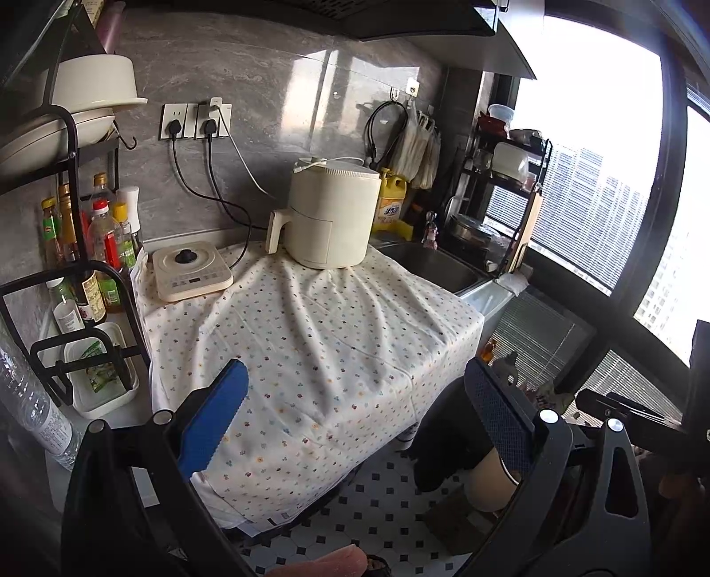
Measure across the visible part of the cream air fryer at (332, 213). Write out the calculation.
True size ≈ 22.2 cm
Opposite edges: (287, 204), (372, 222)
Size in pixels = √((372 - 287)² + (222 - 204)²) = 87 px
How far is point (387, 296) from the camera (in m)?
0.64
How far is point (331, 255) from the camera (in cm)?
66.4
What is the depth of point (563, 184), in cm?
82.2
